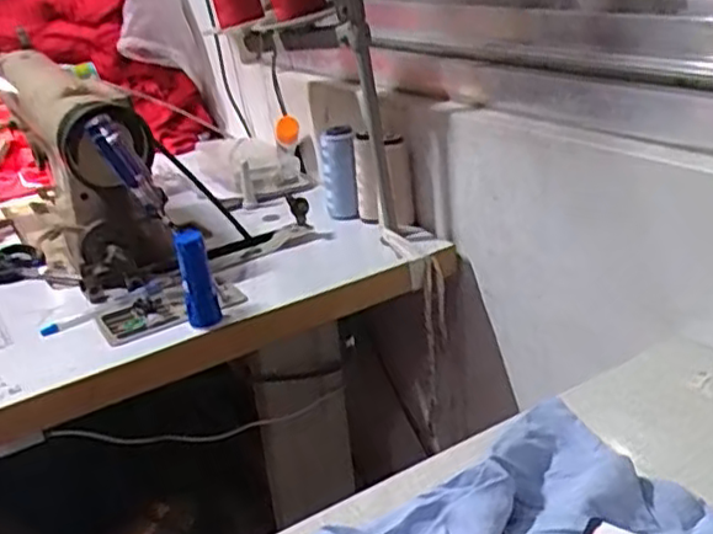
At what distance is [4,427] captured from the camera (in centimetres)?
69.2

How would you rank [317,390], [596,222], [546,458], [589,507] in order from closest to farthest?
[589,507] < [546,458] < [596,222] < [317,390]

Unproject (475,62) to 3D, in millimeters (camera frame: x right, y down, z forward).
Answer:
(132, -227, 851)

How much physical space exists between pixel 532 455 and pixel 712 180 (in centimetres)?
27.2

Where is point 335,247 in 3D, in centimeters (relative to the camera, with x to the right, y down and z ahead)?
(-2.6, -2.3, 94.2)

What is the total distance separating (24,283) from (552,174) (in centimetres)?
62.2

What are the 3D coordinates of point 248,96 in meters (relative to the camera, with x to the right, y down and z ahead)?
(-0.199, -0.313, 1.411)

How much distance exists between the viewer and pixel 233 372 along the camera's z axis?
0.907 meters

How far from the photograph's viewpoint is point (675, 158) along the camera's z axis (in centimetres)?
64.4

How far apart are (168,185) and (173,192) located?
0.047ft

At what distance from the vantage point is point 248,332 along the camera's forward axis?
2.570 ft

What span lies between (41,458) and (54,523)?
0.533 ft

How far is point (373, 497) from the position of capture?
0.521 meters

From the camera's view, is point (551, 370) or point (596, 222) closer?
point (596, 222)

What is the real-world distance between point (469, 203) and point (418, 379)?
330mm

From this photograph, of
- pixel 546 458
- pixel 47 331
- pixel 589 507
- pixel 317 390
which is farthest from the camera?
pixel 317 390

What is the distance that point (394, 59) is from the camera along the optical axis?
105.8cm

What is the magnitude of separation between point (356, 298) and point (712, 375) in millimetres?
378

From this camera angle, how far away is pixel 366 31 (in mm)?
854

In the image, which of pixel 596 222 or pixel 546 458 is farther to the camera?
pixel 596 222

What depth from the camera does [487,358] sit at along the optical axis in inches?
35.76

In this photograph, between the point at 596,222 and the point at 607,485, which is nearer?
the point at 607,485

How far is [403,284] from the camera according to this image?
87.2 centimetres
